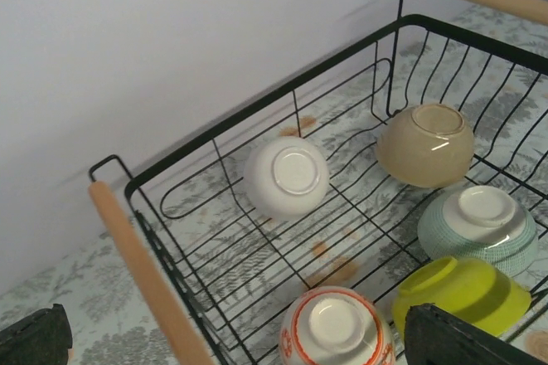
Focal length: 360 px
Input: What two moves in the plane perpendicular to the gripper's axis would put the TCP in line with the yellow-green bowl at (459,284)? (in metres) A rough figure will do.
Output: Aligning the claw with the yellow-green bowl at (459,284) in the end effector's frame takes 0.18 m right and 0.11 m down.
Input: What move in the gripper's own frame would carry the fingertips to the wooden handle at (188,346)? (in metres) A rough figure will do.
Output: It needs 0.03 m left, 0.11 m down and 0.09 m forward.
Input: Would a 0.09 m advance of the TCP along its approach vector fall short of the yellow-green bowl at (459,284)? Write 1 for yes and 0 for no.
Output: 1
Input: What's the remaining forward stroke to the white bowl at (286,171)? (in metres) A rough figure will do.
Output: 0.35 m.
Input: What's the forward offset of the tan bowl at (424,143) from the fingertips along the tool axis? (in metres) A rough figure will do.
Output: Still 0.34 m.
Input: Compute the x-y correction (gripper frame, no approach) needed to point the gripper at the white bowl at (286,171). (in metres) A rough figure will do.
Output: In the gripper's frame, pointing the fingers straight at the white bowl at (286,171) calls for a shift of 0.07 m right and 0.09 m down.
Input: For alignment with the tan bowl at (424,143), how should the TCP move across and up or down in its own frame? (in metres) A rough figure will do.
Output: The in-plane displacement from the gripper axis to the tan bowl at (424,143) amounts to 0.23 m right and 0.05 m down.
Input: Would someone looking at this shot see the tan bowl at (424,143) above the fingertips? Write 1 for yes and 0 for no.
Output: 1.
